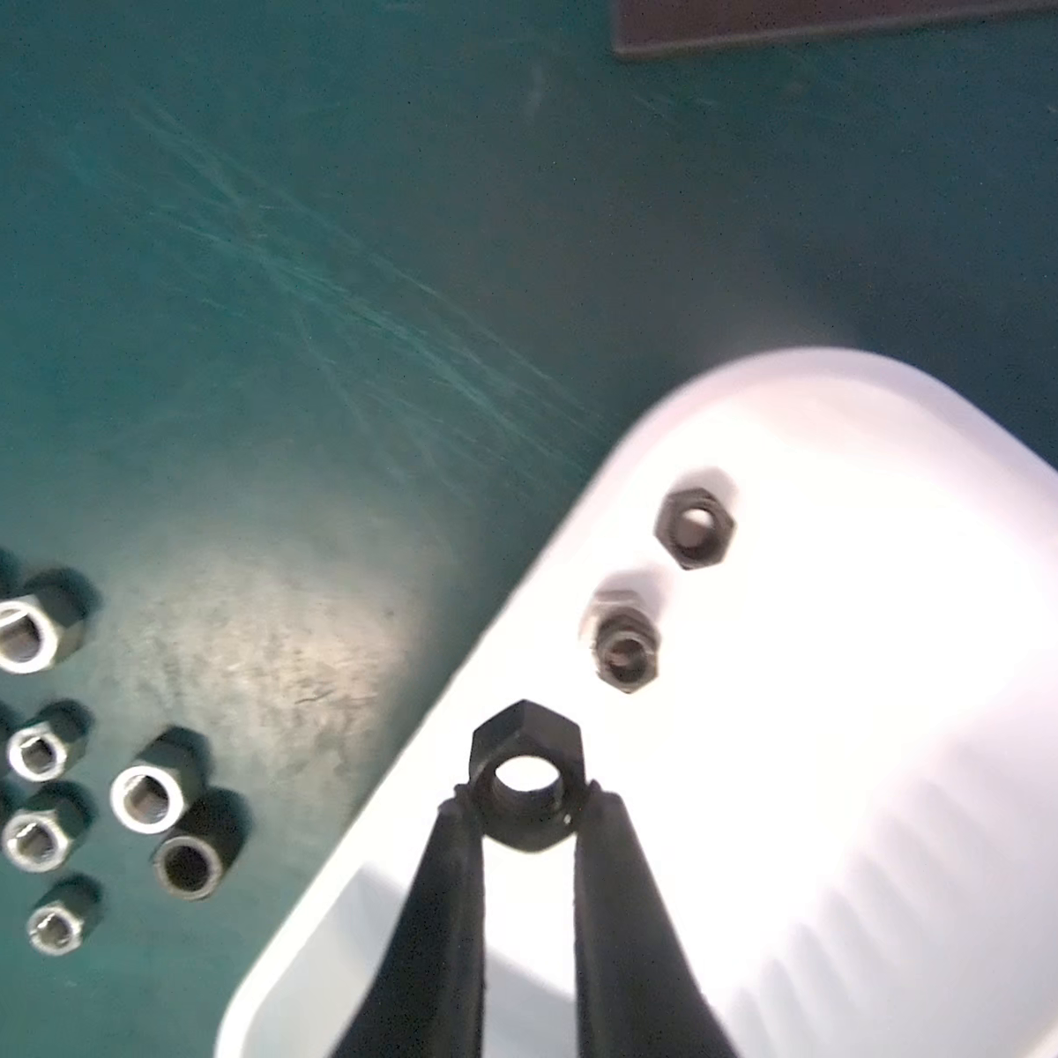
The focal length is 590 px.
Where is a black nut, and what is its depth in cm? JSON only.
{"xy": [526, 817], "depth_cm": 9.4}
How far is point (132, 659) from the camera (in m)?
0.20
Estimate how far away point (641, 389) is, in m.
0.18
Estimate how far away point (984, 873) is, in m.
0.17
